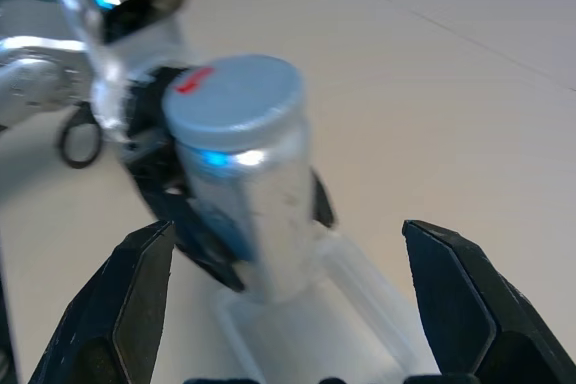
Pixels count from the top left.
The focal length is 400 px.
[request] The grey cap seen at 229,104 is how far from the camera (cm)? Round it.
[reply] approx. 13 centimeters
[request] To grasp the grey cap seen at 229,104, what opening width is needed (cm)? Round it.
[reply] approx. 5 centimeters
